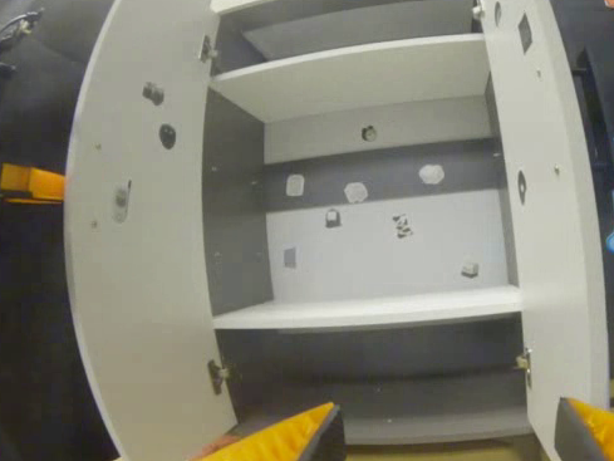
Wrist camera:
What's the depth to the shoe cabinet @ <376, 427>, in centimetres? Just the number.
61.4
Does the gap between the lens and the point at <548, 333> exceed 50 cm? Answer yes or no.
no
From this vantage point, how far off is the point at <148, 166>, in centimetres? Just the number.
54.6
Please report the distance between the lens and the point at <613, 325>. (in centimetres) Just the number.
70.5
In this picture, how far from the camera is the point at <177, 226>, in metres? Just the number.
0.600
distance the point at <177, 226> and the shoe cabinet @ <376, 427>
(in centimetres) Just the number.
49.2
